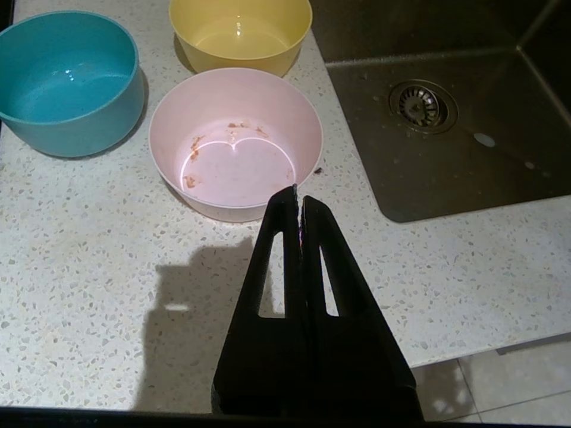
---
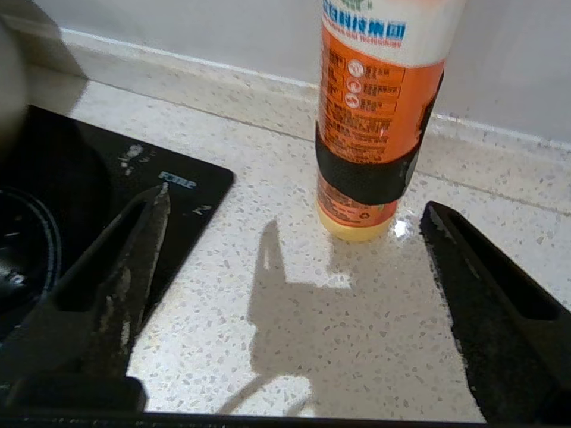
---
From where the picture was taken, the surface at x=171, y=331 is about 0.23 meters away.
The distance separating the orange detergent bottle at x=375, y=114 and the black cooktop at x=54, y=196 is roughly 0.25 meters.
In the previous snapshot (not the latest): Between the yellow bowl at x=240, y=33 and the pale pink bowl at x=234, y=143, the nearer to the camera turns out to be the pale pink bowl.
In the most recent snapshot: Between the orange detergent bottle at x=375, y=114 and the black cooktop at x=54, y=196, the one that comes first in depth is the orange detergent bottle.
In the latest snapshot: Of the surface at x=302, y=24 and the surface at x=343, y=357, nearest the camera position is the surface at x=343, y=357.
